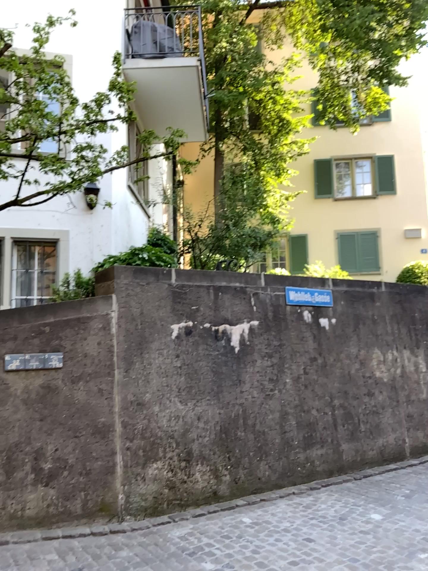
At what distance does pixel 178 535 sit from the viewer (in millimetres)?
3602

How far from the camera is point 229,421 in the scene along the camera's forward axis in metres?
4.70

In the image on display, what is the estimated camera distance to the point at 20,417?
11.9 feet

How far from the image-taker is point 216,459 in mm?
4496

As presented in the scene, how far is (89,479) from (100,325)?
1.22m

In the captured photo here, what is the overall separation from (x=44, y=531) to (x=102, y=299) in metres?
1.82

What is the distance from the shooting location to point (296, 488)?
15.8ft

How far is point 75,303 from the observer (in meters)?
4.00

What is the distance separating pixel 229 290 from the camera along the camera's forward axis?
195 inches

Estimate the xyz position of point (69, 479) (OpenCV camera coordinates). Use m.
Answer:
(-1.13, 1.51, 3.70)

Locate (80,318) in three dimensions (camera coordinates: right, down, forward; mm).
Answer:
(-1125, 293, 3992)

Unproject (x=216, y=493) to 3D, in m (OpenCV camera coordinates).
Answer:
(0.01, 1.94, 4.43)

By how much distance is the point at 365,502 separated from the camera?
4.50 m

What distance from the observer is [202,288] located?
4801mm

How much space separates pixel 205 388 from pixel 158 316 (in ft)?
2.75

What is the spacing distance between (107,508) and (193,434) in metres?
0.98
